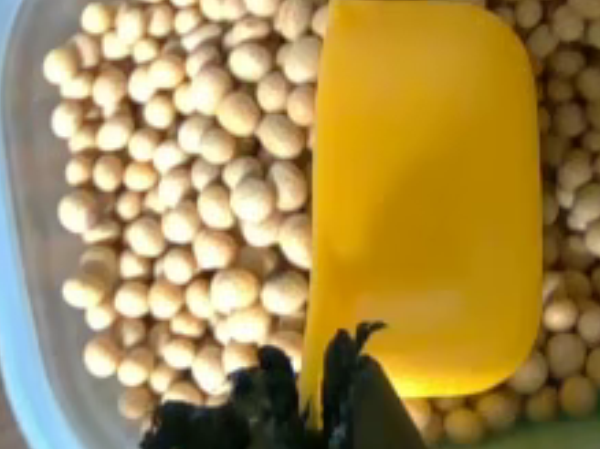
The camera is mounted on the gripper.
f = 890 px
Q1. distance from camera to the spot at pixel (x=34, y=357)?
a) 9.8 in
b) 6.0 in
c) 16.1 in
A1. b) 6.0 in

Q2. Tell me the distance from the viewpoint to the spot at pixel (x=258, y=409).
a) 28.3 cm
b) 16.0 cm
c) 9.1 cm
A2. c) 9.1 cm

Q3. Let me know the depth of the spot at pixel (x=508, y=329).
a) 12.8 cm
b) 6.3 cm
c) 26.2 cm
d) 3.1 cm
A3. a) 12.8 cm

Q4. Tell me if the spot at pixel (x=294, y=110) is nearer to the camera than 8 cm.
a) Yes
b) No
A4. b) No

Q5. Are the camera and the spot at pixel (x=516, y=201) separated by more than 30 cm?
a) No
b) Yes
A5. a) No

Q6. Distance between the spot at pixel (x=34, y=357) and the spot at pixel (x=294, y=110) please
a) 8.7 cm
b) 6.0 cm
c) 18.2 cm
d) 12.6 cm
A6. b) 6.0 cm

